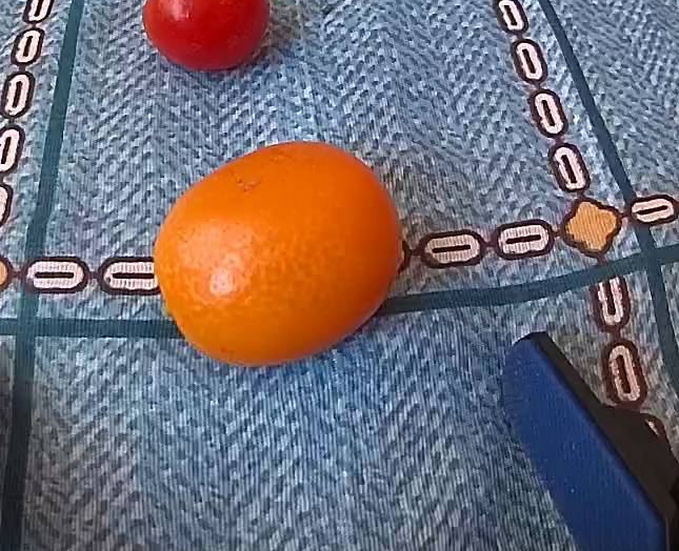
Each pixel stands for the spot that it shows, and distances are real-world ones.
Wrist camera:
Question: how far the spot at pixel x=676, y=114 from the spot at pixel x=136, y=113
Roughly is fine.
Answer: About 5 in

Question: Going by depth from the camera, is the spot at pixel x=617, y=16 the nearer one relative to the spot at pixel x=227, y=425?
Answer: No

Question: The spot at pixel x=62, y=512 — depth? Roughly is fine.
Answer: About 4 in

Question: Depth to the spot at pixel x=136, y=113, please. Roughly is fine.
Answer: About 5 in

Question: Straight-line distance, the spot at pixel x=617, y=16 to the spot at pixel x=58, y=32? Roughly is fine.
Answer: About 6 in

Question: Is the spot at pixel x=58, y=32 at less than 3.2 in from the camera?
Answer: No

